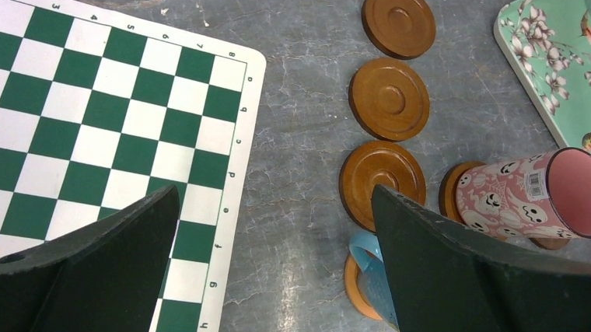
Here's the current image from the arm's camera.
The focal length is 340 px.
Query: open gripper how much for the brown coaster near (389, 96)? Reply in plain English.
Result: About 4.3 inches across.
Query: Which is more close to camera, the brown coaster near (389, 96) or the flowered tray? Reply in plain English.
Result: Looks like the brown coaster.
